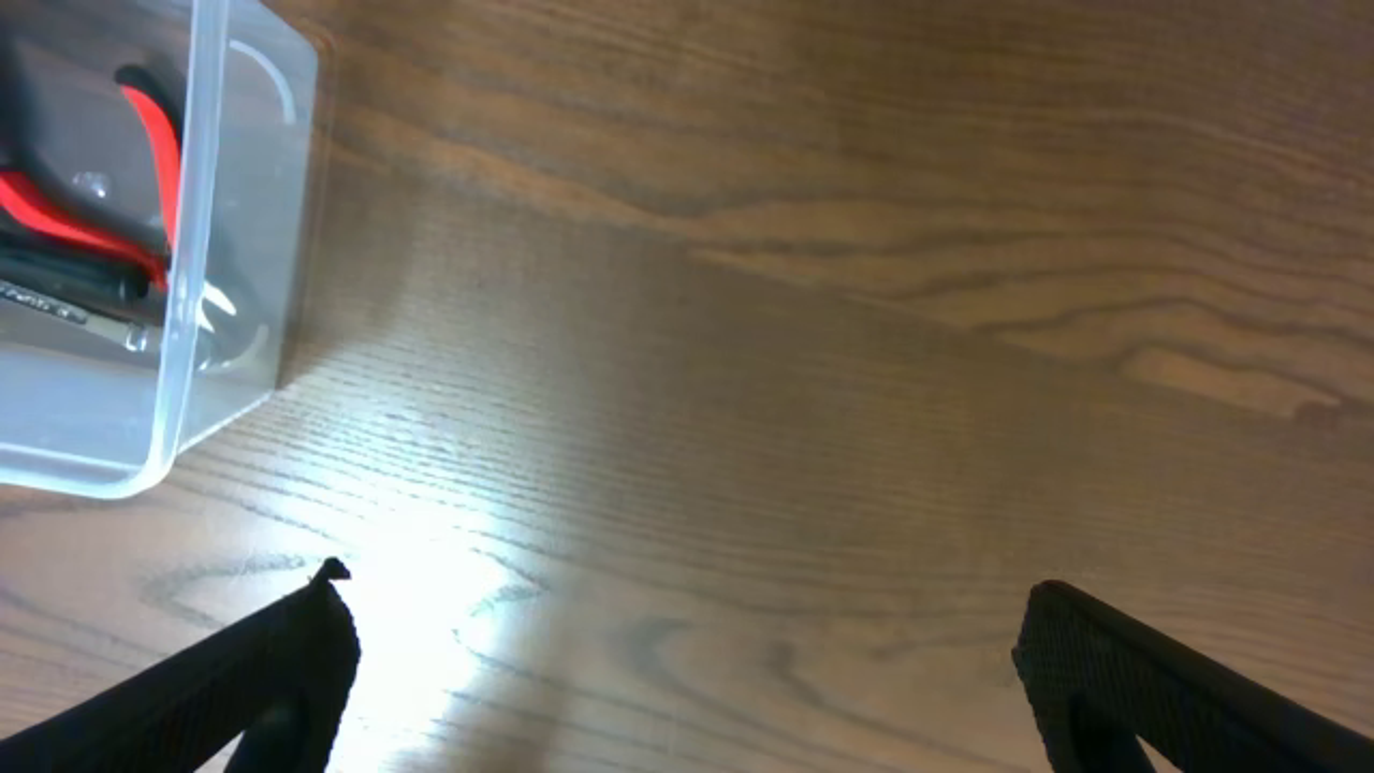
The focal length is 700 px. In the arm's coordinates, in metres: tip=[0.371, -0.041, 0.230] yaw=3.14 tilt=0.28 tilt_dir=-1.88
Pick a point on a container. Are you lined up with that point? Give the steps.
Container: pixel (108, 409)
Spot straight below the gripper: (639, 375)
Error right in the image ≈ -0.246 m
Error up in the image ≈ -0.013 m
Image right, in the arm's axes = (cos(yaw), sin(yaw)) = (cos(3.14), sin(3.14)) = (-1.000, 0.002)
Image up, in the arm's axes = (-sin(yaw), cos(yaw)) = (-0.002, -1.000)
Move = error right · image right + error up · image up = -0.246 · (-1.000, 0.002) + (-0.013) · (-0.002, -1.000) = (0.246, 0.013) m
Target = tip + move = (0.371, -0.041) + (0.246, 0.013) = (0.617, -0.028) m
Length of the move = √(0.246² + 0.013²) = 0.246 m
Lined up (within 0.02 m)? 0.246 ≥ 0.02, so no
